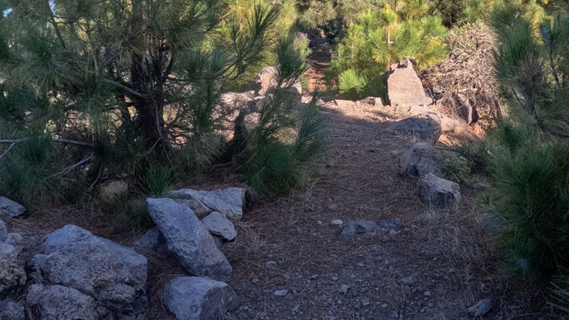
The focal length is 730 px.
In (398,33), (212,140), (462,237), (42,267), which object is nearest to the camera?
(42,267)

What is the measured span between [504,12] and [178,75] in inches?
85.9

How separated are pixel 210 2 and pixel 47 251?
1.87 m

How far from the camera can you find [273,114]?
525cm

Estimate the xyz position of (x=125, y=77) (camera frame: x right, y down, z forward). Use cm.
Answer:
(-103, -54, 494)

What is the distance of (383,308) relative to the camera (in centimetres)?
369

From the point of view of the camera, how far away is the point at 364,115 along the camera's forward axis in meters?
8.73

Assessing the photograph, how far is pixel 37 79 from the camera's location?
429 cm

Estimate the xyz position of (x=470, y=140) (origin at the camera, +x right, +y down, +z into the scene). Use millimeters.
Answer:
(1886, -191, 7243)

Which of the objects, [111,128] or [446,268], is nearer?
[446,268]

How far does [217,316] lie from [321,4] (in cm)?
901

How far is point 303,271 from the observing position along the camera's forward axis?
13.7ft

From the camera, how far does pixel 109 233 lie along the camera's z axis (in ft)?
15.1

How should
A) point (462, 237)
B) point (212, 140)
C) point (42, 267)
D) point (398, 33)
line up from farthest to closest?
point (398, 33) → point (212, 140) → point (462, 237) → point (42, 267)

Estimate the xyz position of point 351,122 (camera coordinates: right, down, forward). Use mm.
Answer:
(764, -422, 8258)

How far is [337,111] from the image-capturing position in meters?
8.88

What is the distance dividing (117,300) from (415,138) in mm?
4453

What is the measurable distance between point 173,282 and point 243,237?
2.67ft

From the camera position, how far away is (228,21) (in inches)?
203

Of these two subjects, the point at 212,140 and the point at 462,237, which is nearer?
the point at 462,237

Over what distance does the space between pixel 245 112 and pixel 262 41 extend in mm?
687

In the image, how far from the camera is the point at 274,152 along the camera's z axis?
5236mm

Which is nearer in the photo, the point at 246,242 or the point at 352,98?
the point at 246,242
